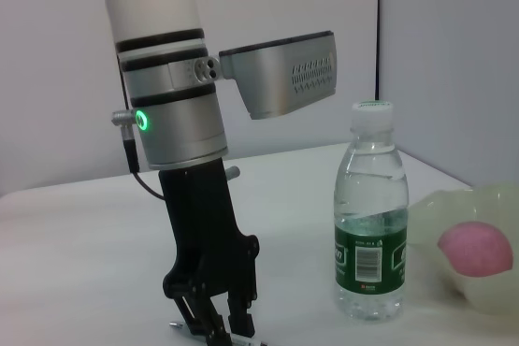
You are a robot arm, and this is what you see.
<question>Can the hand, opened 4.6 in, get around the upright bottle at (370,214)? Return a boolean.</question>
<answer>True</answer>
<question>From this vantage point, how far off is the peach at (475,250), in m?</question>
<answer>Approximately 0.486 m.</answer>
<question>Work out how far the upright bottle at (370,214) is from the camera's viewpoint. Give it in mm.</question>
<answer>Approximately 439 mm.</answer>
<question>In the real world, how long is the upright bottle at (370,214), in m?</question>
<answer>Approximately 0.182 m.</answer>
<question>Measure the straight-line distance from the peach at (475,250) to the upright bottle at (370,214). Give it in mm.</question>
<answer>Approximately 111 mm.</answer>
